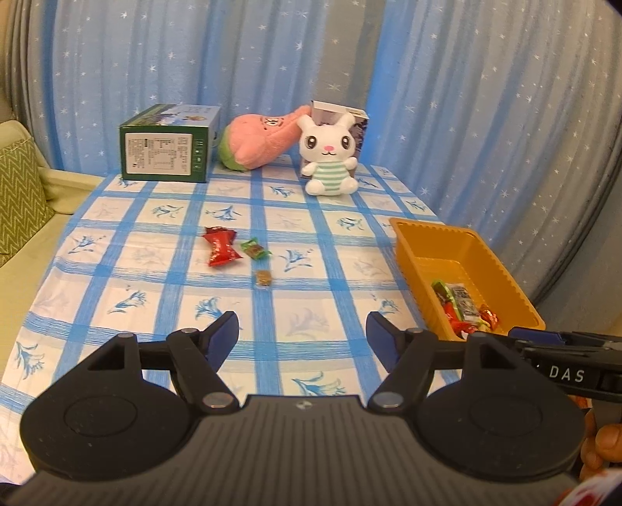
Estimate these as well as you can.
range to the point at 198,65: 76.6 centimeters.
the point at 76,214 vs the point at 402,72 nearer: The point at 76,214.
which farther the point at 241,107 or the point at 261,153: The point at 241,107.
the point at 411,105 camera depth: 81.5 centimeters.
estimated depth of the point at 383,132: 89.0 centimeters.
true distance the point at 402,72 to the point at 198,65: 65.4 centimeters.
